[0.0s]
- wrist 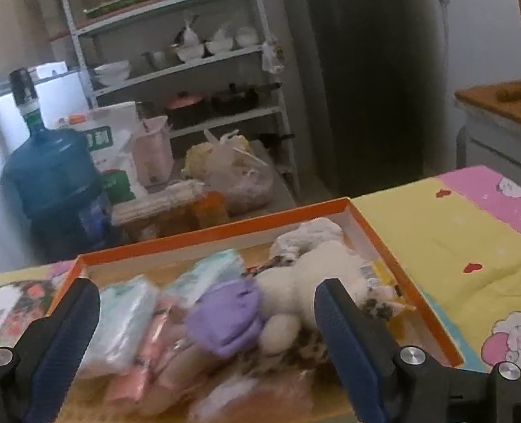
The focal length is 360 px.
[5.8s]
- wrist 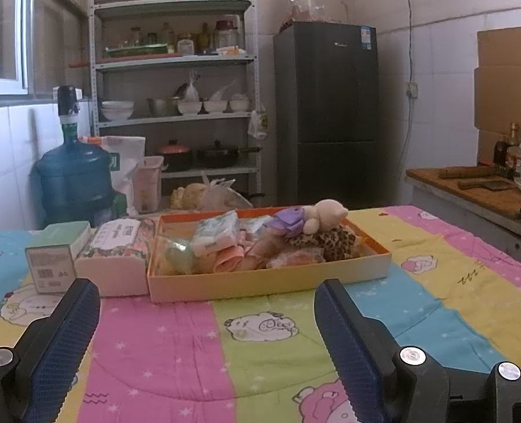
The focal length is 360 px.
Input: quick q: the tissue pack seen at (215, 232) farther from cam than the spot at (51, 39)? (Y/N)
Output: N.
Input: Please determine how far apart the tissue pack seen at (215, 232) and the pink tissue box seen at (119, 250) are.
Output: Approximately 120 mm.
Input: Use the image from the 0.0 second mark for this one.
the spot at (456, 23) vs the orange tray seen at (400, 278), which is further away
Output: The spot at (456, 23).
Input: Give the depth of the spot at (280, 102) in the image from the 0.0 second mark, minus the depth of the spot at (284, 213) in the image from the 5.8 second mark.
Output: 1404 mm.
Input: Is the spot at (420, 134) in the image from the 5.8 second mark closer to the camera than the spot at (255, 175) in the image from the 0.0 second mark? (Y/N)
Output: N.
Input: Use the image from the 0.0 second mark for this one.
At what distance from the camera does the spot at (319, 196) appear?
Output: Approximately 2128 mm.
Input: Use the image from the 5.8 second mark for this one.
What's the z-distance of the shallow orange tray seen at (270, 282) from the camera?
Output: Approximately 405 mm.
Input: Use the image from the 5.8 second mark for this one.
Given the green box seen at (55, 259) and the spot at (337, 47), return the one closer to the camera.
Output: The green box seen at (55, 259).
